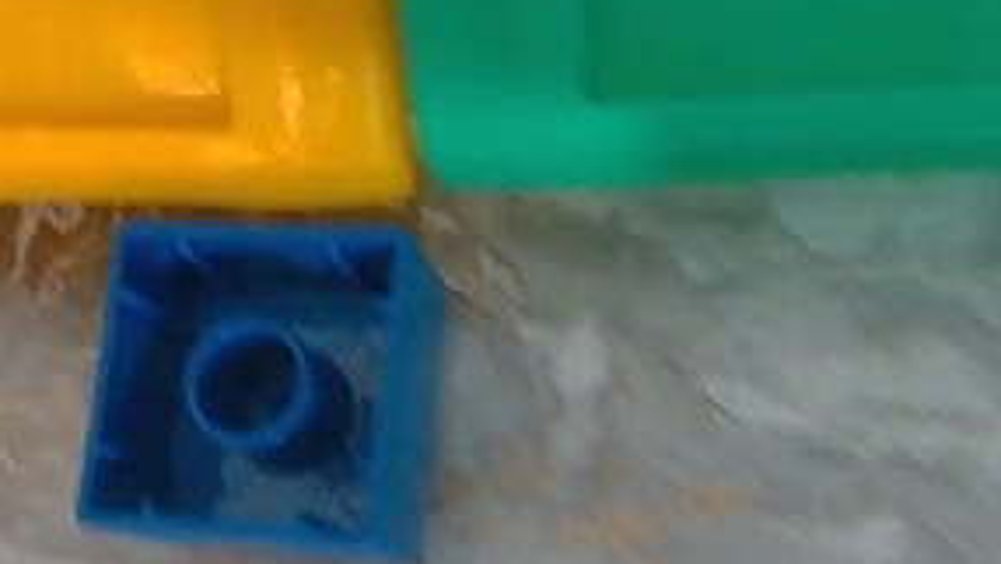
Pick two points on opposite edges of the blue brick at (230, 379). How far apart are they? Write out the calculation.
Real size ≈ 3.4 cm
Edge pixels: (100, 368), (435, 398)
Size in pixels = √((435 − 100)² + (398 − 368)²) = 336 px
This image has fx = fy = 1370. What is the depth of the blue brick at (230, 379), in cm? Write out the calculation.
Distance from the camera = focal length × real size / size in pixels = 1370 × 3.4 / 336 = 13.9 cm
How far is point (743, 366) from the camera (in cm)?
14.6
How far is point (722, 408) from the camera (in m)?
0.146
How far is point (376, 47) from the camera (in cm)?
11.8
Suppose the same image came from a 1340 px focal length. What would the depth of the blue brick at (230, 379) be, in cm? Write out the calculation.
Distance from the camera = focal length × real size / size in pixels = 1340 × 3.4 / 336 = 13.6 cm
